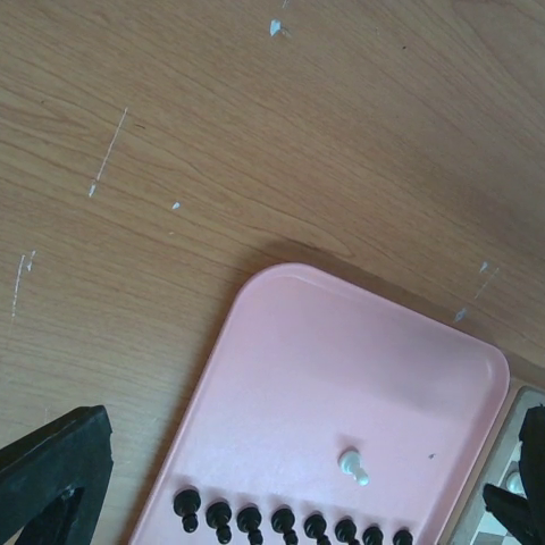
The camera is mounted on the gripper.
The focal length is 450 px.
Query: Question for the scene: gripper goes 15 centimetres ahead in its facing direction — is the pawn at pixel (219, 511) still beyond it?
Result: no
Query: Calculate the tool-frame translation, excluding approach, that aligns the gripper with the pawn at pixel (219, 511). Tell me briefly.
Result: It's 5.8 centimetres to the left and 17.1 centimetres down.
